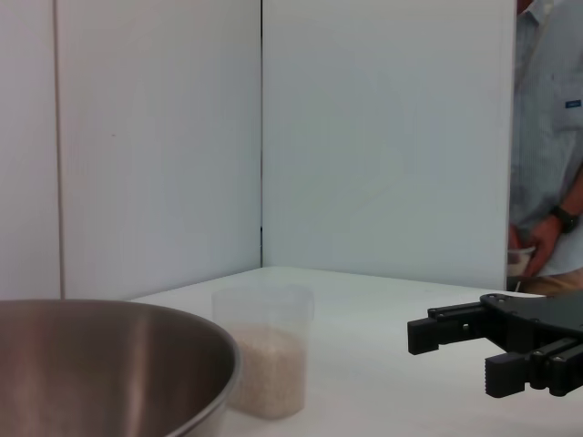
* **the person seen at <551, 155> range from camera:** 102.5 cm.
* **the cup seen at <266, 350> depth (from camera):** 35.3 cm.
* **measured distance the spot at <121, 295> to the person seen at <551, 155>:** 79.3 cm.
